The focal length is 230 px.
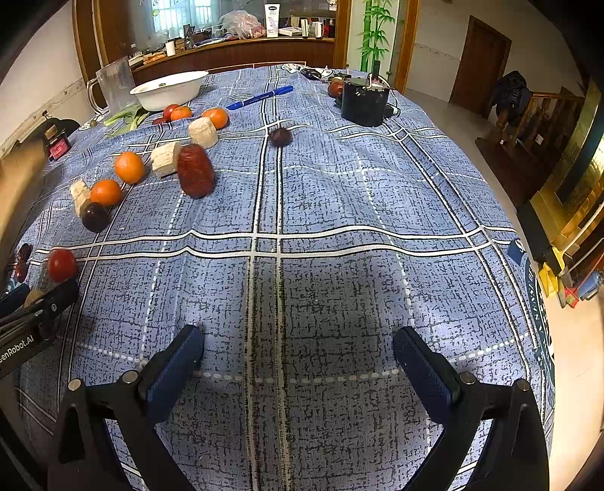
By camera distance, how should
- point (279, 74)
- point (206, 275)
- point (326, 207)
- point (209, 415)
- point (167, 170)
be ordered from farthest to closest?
point (279, 74)
point (167, 170)
point (326, 207)
point (206, 275)
point (209, 415)

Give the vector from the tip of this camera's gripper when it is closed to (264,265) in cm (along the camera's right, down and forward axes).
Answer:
(-2.1, -3.3, 0.4)

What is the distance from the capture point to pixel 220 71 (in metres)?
0.663

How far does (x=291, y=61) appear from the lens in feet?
2.117

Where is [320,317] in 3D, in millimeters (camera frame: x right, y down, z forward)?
(11, 29, 117)

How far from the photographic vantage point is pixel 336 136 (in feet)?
0.732

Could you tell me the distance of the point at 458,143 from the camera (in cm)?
179.4

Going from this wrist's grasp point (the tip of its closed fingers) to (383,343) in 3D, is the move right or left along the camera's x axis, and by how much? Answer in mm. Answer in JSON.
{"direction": "right", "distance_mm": 42}

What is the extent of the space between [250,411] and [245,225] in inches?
4.43

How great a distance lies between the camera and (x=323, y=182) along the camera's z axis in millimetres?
170

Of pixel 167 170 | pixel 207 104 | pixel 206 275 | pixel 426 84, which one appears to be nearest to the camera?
pixel 206 275

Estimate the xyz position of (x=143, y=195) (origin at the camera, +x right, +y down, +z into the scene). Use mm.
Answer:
(-144, -60, 174)

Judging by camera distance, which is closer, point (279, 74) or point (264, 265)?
point (264, 265)

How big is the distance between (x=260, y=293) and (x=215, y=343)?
3.7cm

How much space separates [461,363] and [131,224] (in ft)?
0.817

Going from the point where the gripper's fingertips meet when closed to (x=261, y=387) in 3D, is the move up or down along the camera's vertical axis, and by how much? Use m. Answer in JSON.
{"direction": "down", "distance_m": 0.024}

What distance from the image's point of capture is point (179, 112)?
0.791 ft

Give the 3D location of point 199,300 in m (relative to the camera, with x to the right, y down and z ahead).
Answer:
(-0.056, 0.022, 0.121)

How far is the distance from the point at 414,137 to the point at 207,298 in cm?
25.6

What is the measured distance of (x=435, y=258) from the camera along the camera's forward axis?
13.1 cm

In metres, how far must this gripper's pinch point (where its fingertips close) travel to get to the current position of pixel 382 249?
0.065

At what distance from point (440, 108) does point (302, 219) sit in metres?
3.843

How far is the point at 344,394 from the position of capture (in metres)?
0.095

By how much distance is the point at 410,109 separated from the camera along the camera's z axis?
25.2 cm

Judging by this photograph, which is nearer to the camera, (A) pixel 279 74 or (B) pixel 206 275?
(B) pixel 206 275

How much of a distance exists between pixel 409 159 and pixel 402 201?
0.254ft

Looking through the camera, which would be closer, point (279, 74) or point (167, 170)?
point (167, 170)
